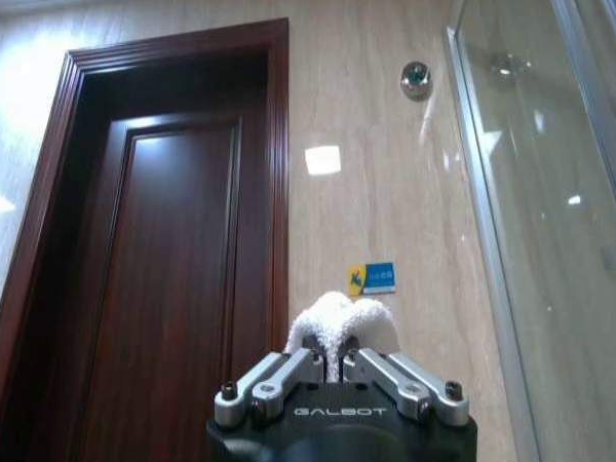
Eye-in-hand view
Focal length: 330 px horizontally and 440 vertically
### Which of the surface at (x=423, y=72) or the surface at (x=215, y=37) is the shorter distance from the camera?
surface at (x=423, y=72)

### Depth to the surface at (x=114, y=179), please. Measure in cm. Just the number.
118.2

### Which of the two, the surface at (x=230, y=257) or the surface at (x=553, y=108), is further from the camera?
surface at (x=230, y=257)

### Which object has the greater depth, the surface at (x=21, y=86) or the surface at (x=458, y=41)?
surface at (x=21, y=86)

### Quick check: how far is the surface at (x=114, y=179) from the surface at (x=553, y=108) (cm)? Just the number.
128.1

